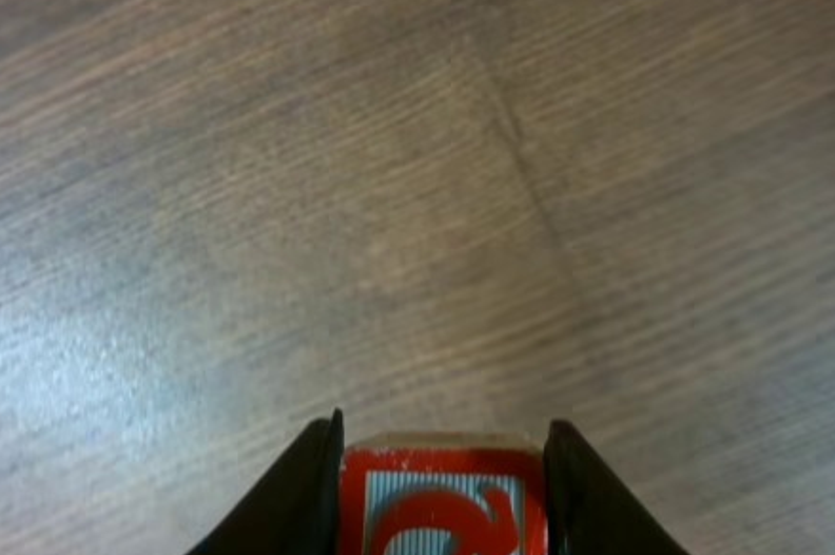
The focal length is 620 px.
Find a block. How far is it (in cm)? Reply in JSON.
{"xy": [440, 491], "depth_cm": 8.0}
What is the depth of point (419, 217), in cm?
15.1
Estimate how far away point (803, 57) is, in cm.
14.6
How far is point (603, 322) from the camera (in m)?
0.148
